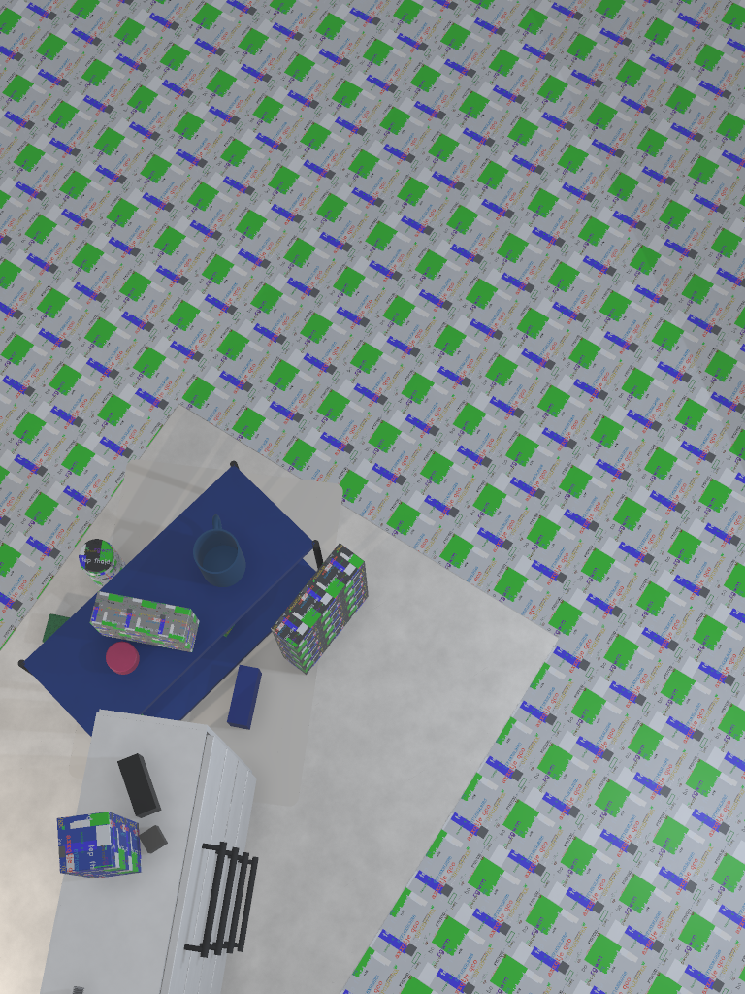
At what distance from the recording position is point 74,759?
8.820ft

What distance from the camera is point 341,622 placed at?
2697 mm

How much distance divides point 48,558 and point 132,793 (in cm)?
172.7

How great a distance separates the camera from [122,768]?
2.003 m

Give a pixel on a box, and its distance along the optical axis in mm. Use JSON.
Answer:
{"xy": [322, 609], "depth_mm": 2478}

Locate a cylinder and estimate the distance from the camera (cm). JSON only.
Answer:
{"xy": [122, 657], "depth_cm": 242.7}

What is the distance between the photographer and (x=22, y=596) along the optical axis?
3.602 m

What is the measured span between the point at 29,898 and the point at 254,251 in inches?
74.93

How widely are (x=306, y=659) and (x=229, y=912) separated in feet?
1.532

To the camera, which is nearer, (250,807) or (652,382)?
(250,807)

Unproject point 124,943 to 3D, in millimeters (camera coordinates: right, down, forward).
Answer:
(-344, 619, 1977)

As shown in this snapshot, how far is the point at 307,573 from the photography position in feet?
9.078

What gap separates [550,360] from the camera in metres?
3.756

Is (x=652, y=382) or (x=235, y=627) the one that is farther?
(x=652, y=382)

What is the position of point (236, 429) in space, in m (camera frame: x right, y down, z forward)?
(-0.356, -0.176, 3.719)

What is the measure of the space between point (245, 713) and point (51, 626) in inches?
16.55

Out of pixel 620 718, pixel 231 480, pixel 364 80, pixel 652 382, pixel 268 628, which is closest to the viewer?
pixel 231 480

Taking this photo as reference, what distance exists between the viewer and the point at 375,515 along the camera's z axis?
364.3 cm

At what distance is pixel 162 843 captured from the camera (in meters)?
1.988
